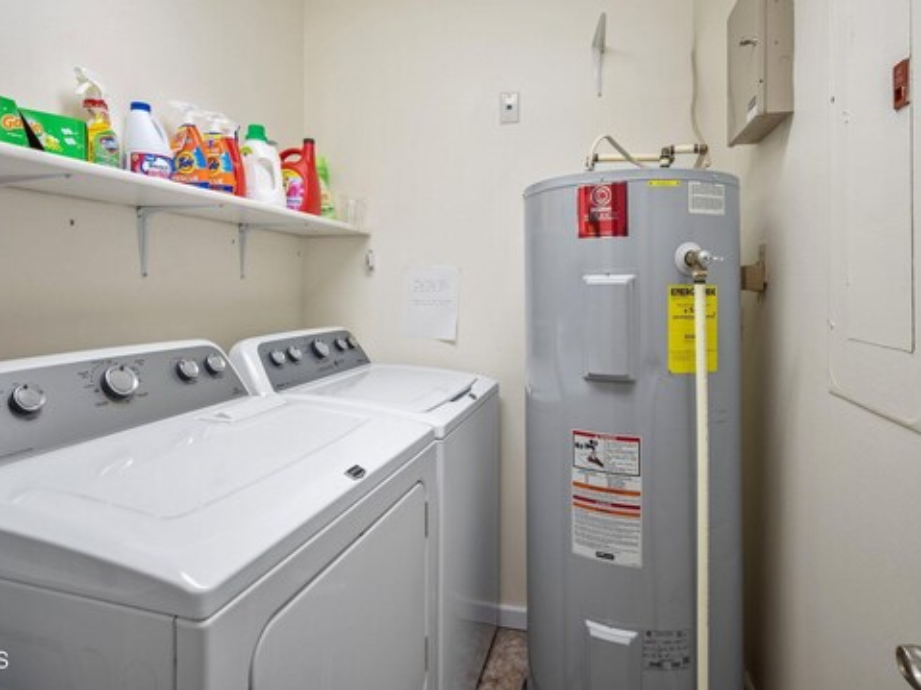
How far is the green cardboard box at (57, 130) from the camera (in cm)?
104.4
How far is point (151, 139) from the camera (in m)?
1.255
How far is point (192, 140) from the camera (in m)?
1.363
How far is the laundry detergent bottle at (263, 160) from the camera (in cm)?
160.8
